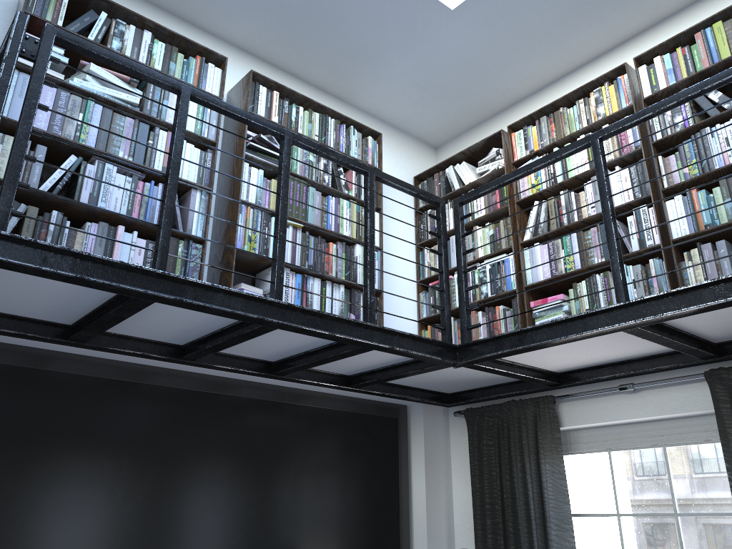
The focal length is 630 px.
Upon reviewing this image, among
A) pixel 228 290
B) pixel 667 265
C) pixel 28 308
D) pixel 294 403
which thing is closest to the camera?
pixel 228 290

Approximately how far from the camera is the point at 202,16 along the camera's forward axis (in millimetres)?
3867

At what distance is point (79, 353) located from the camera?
9.85ft

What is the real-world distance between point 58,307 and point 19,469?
75cm

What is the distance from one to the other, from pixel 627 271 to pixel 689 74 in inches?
43.1

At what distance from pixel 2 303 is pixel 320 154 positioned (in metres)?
1.50

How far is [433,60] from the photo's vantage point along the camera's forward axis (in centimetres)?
423

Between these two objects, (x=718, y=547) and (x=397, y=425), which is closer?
(x=718, y=547)

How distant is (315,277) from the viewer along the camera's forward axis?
142 inches

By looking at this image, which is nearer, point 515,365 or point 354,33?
point 515,365

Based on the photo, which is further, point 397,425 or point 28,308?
point 397,425

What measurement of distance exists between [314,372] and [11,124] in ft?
6.54

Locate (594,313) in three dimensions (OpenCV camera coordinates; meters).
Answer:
(0.96, 0.27, 2.67)

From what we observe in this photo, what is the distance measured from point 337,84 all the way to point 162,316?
2.36 m

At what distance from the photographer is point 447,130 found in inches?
196

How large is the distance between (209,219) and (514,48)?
7.49 feet

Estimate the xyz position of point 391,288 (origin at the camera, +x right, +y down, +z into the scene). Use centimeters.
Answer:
(18, 27, 438)

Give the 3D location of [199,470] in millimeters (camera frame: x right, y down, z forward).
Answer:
(-848, 1127, 3233)

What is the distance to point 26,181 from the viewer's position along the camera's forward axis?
2.73 metres

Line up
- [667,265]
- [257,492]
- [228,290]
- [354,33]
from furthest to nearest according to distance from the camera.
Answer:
[354,33]
[257,492]
[667,265]
[228,290]

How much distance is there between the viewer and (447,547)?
400 centimetres

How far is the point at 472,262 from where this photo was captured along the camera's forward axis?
4.20m

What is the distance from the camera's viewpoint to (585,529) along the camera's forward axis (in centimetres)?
357
